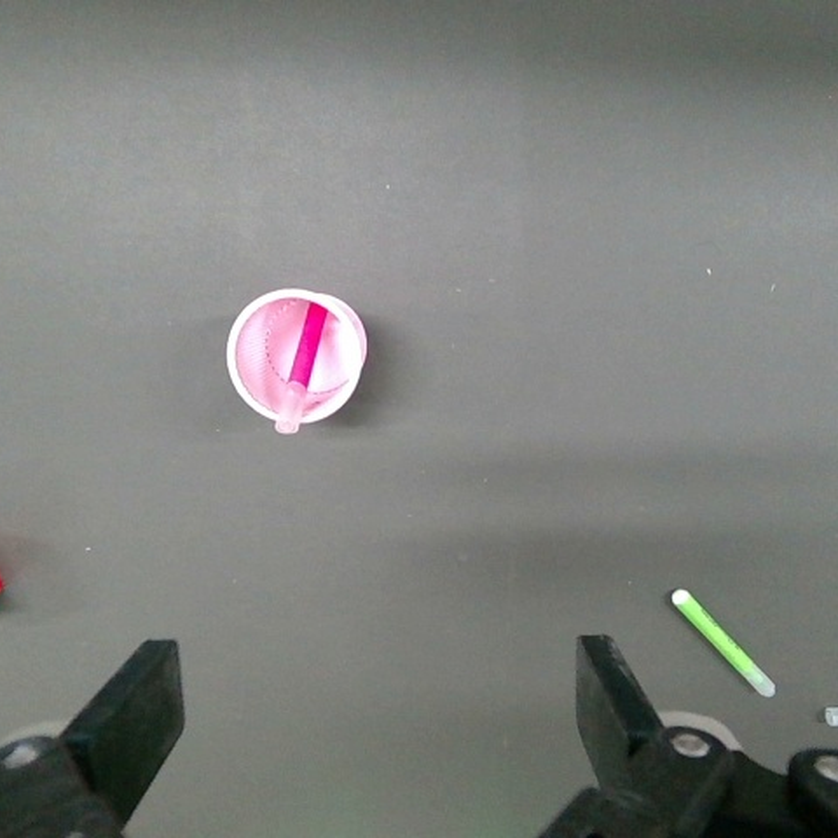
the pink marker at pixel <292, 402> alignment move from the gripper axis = left by 81 millimeters, up by 52 millimeters
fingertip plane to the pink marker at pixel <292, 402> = 309 millimeters
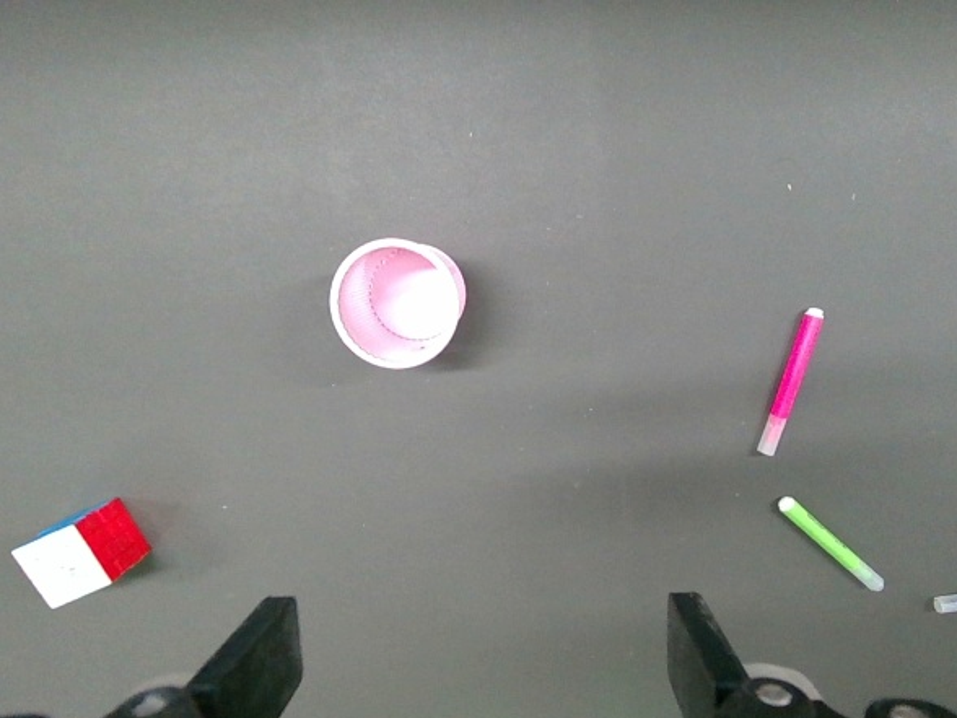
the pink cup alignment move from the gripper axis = left by 96 millimeters, up by 118 millimeters
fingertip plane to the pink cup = 374 millimeters
